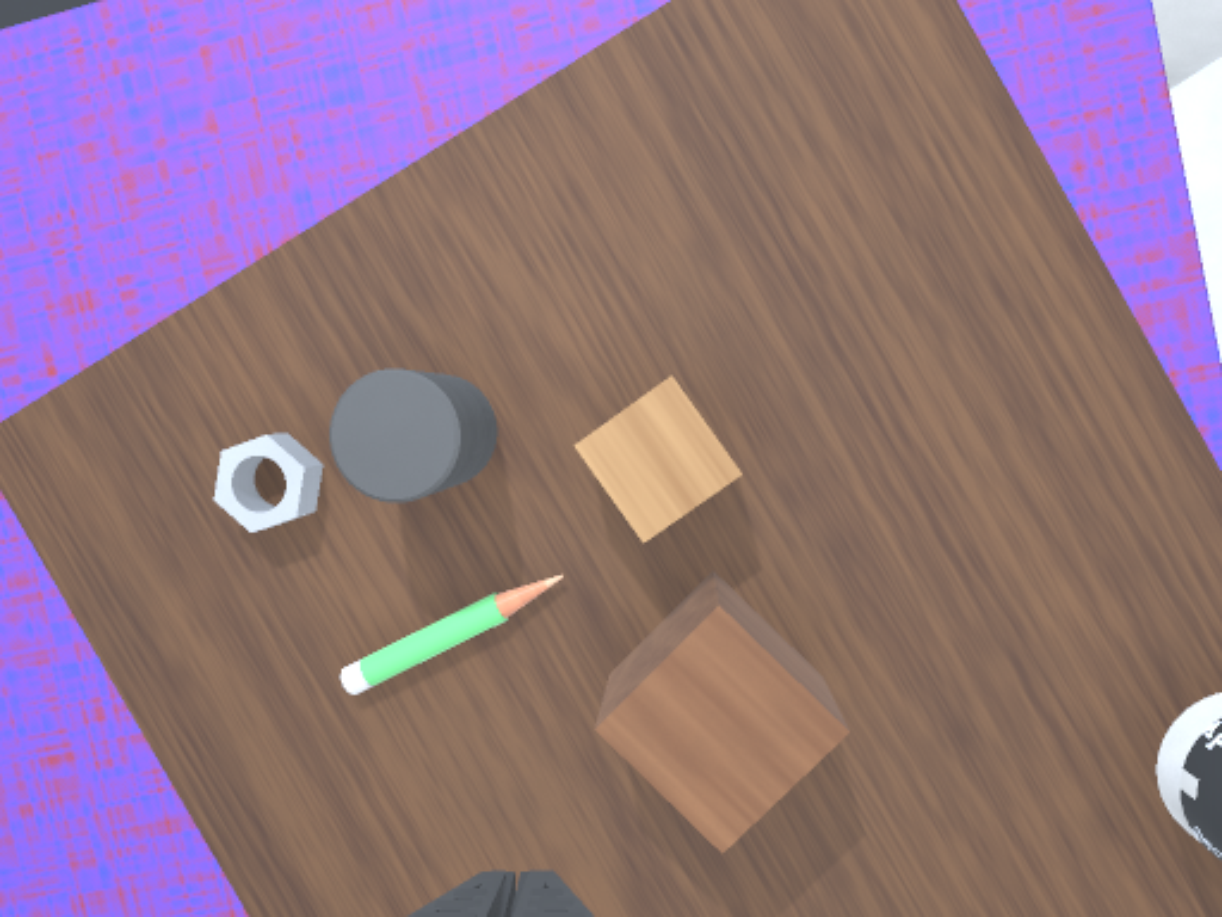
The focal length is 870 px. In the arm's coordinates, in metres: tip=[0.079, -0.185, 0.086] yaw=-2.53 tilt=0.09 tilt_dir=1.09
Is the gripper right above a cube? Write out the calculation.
Cube: at (719, 712)
Where the gripper would land: (604, 634)
Error right in the image ≈ 0.041 m
Error up in the image ≈ -0.009 m
Image right, in the arm's axes = (cos(yaw), sin(yaw)) = (cos(-2.53), sin(-2.53)) = (-0.819, -0.574)
Image up, in the arm's axes = (-sin(yaw), cos(yaw)) = (0.574, -0.819)
Move = error right · image right + error up · image up = 0.041 · (-0.819, -0.574) + (-0.009) · (0.574, -0.819) = (-0.039, -0.016) m
Goal = tip + move = (0.079, -0.185) + (-0.039, -0.016) = (0.040, -0.201) m
Length of the move = √((-0.039)² + (-0.016)²) = 0.042 m
Lined up (within 0.02 m)? 0.042 ≥ 0.02, so no
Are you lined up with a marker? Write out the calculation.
Marker: at (440, 636)
Where the gripper would land: (604, 634)
Error right in the image ≈ -0.060 m
Error up in the image ≈ 0.002 m
Image right, in the arm's axes = (cos(yaw), sin(yaw)) = (cos(-2.53), sin(-2.53)) = (-0.819, -0.574)
Image up, in the arm's axes = (-sin(yaw), cos(yaw)) = (0.574, -0.819)
Move = error right · image right + error up · image up = -0.060 · (-0.819, -0.574) + 0.002 · (0.574, -0.819) = (0.050, 0.033) m
Goal = tip + move = (0.079, -0.185) + (0.050, 0.033) = (0.129, -0.152) m
Length of the move = √(0.050² + 0.033²) = 0.060 m
Lined up (within 0.02 m)? 0.060 ≥ 0.02, so no
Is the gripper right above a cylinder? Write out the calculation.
Cylinder: at (411, 433)
Where the gripper would land: (604, 634)
Error right in the image ≈ -0.055 m
Error up in the image ≈ 0.079 m
Image right, in the arm's axes = (cos(yaw), sin(yaw)) = (cos(-2.53), sin(-2.53)) = (-0.819, -0.574)
Image up, in the arm's axes = (-sin(yaw), cos(yaw)) = (0.574, -0.819)
Move = error right · image right + error up · image up = -0.055 · (-0.819, -0.574) + 0.079 · (0.574, -0.819) = (0.090, -0.033) m
Goal = tip + move = (0.079, -0.185) + (0.090, -0.033) = (0.169, -0.218) m
Length of the move = √(0.090² + (-0.033)²) = 0.096 m
Lined up (within 0.02 m)? 0.096 ≥ 0.02, so no
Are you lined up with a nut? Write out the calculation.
Nut: at (244, 490)
Where the gripper would land: (604, 634)
Error right in the image ≈ -0.135 m
Error up in the image ≈ 0.055 m
Image right, in the arm's axes = (cos(yaw), sin(yaw)) = (cos(-2.53), sin(-2.53)) = (-0.819, -0.574)
Image up, in the arm's axes = (-sin(yaw), cos(yaw)) = (0.574, -0.819)
Move = error right · image right + error up · image up = -0.135 · (-0.819, -0.574) + 0.055 · (0.574, -0.819) = (0.142, 0.032) m
Goal = tip + move = (0.079, -0.185) + (0.142, 0.032) = (0.221, -0.153) m
Length of the move = √(0.142² + 0.032²) = 0.146 m
Lined up (within 0.02 m)? 0.146 ≥ 0.02, so no
